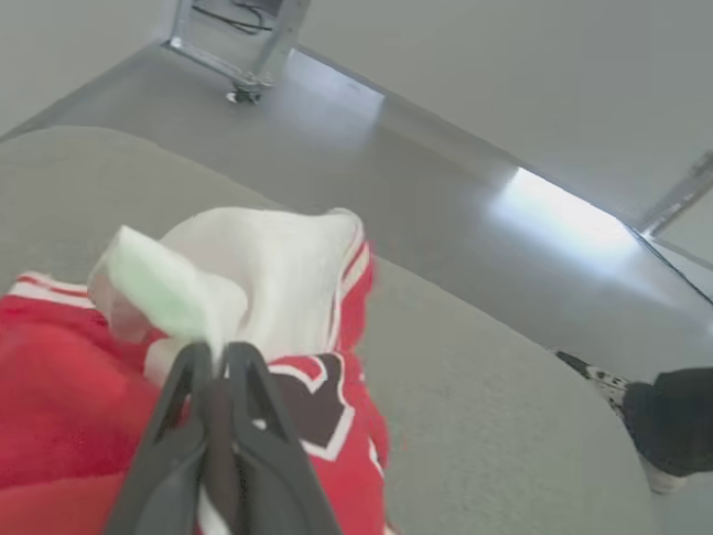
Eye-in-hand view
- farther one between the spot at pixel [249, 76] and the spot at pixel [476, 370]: The spot at pixel [249, 76].
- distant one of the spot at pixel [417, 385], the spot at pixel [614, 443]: The spot at pixel [614, 443].
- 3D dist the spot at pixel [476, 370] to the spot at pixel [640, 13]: 46.1 inches.
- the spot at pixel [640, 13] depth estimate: 50.9 inches.
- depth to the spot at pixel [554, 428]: 17.3 inches.
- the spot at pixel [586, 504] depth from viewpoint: 16.0 inches.
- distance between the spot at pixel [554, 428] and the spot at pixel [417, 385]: 4.9 inches.
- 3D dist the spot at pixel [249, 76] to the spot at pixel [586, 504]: 42.2 inches.
